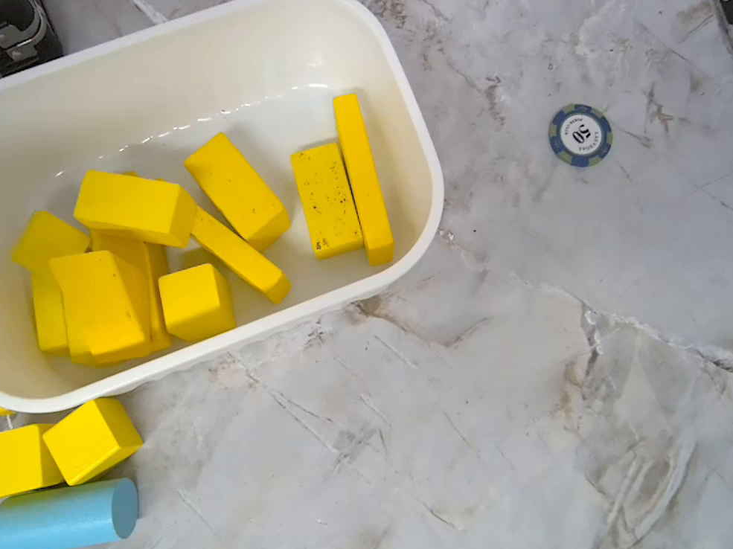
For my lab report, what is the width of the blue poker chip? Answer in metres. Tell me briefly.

The width of the blue poker chip is 0.04 m.

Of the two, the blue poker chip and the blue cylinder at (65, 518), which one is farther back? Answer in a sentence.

Checking the blue poker chip against the blue cylinder at (65, 518), the farther from the camera turns out to be the blue poker chip.

